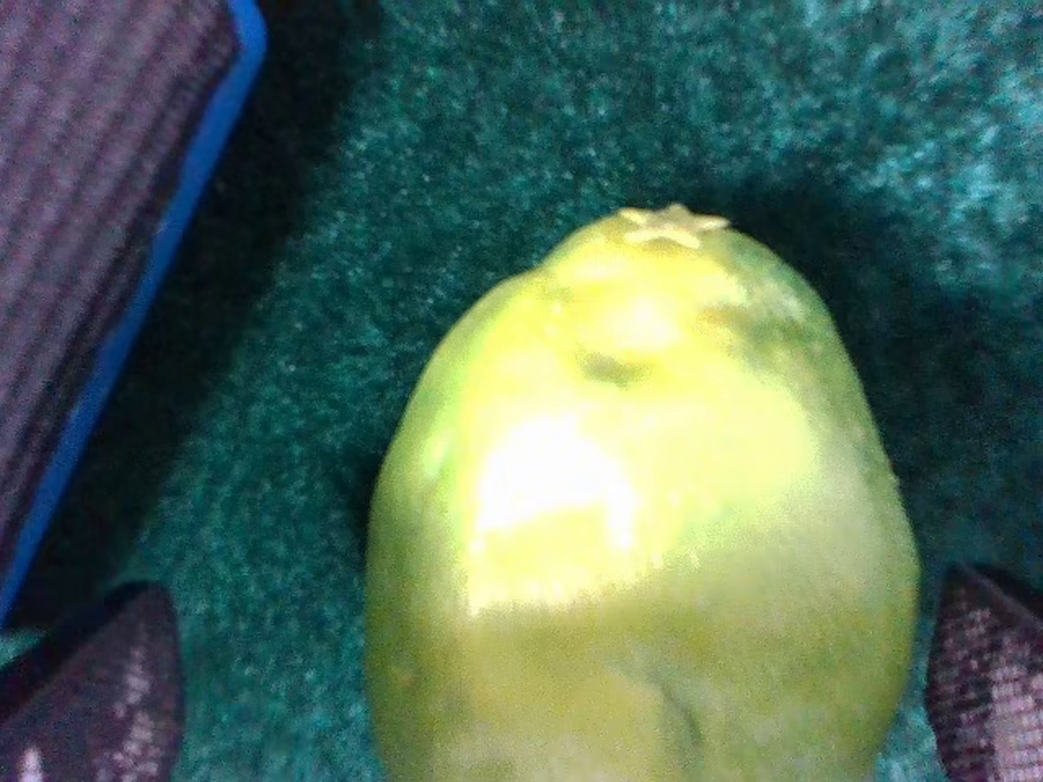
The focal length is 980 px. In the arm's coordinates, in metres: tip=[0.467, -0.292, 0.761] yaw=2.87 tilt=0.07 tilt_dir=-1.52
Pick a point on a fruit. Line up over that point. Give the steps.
Fruit: at (642, 571)
Where the gripper would land: (556, 649)
Offset right in the image ≈ 0.007 m
Offset up in the image ≈ 0.022 m
Image right, in the arm's axes = (cos(yaw), sin(yaw)) = (cos(2.87), sin(2.87)) = (-0.963, 0.268)
Image up, in the arm's axes = (-sin(yaw), cos(yaw)) = (-0.268, -0.963)
Move = offset right · image right + offset up · image up = 0.007 · (-0.963, 0.268) + 0.022 · (-0.268, -0.963) = (-0.013, -0.019) m
Goal = tip + move = (0.467, -0.292) + (-0.013, -0.019) = (0.454, -0.311) m
Distance to move = √((-0.013)² + (-0.019)²) = 0.023 m
Lined up before moving (within 0.02 m)? 0.023 ≥ 0.02, so no
